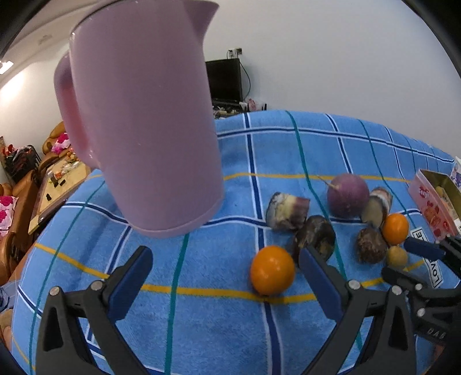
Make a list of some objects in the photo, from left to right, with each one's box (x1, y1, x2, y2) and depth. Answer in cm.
black television: [206, 58, 243, 102], 138.9 cm
orange fruit: [250, 245, 296, 295], 11.4 cm
sugarcane piece: [266, 192, 310, 231], 15.0 cm
sugarcane piece: [291, 215, 336, 265], 12.7 cm

